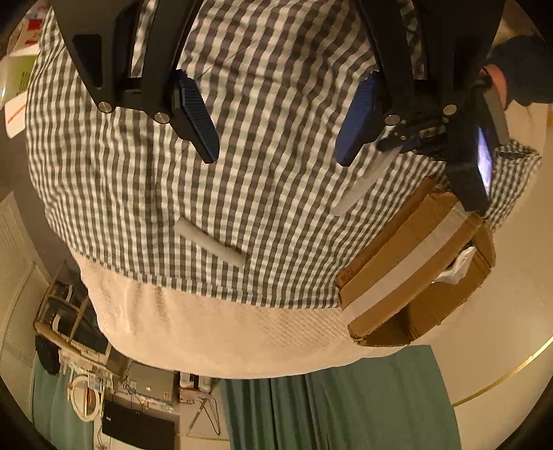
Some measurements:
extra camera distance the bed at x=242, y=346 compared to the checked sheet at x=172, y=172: 165 mm
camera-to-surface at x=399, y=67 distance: 46 mm
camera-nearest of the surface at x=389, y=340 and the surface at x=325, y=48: The surface at x=325, y=48
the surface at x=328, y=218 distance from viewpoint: 288 mm
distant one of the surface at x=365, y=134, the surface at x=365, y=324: The surface at x=365, y=324
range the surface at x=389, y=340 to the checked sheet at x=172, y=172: 407 mm
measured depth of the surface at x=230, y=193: 255 mm
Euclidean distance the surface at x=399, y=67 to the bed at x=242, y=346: 487 mm
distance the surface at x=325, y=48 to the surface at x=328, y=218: 215 mm
